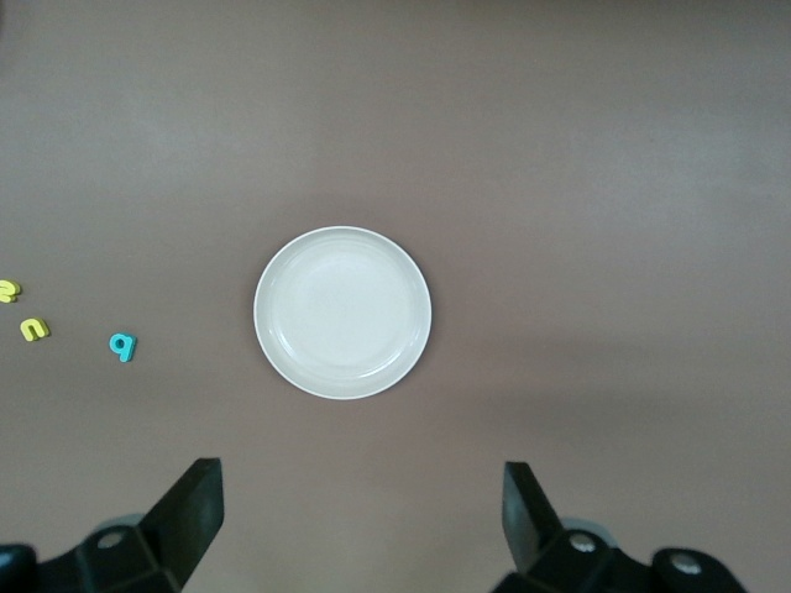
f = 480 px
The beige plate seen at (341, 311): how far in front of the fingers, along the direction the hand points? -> 15.5 inches
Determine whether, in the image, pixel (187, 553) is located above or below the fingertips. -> below
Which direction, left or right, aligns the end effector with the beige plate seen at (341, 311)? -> left
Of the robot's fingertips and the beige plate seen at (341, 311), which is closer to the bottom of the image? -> the robot's fingertips
